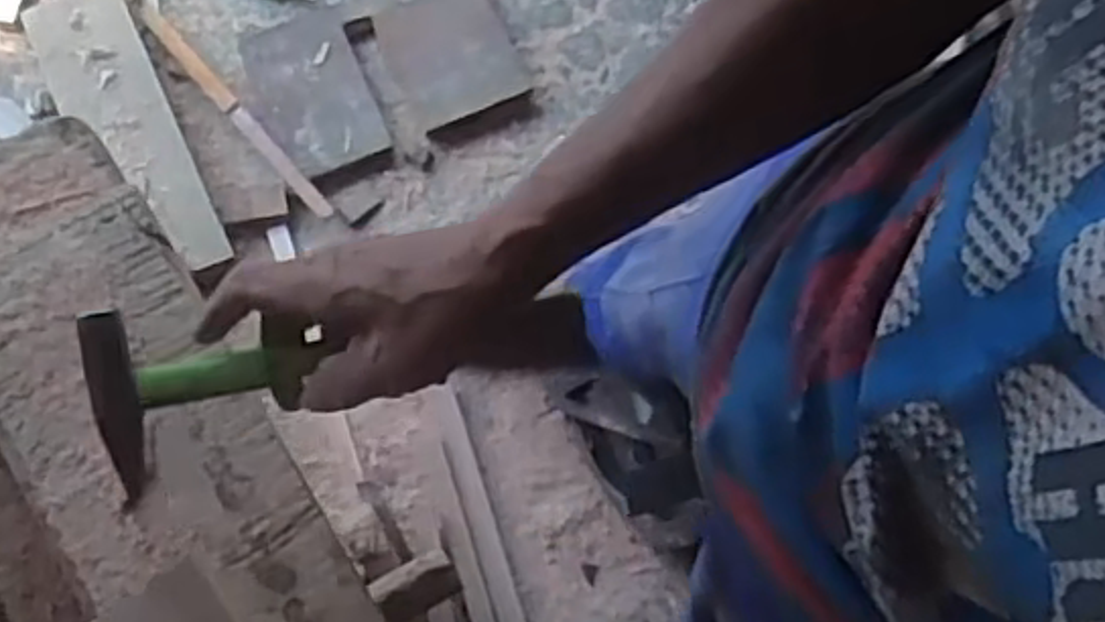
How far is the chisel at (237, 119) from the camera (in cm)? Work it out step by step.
Opposite edges: (135, 0), (329, 221)
Real size ≈ 35.7 cm
Apparent size = √((329 − 135)² + (221 − 0)²) = 294 px
Focal length ≈ 1170 px
Depth = focal length × real size ÷ apparent size = 1170 × 35.7 ÷ 294 = 142.1 cm
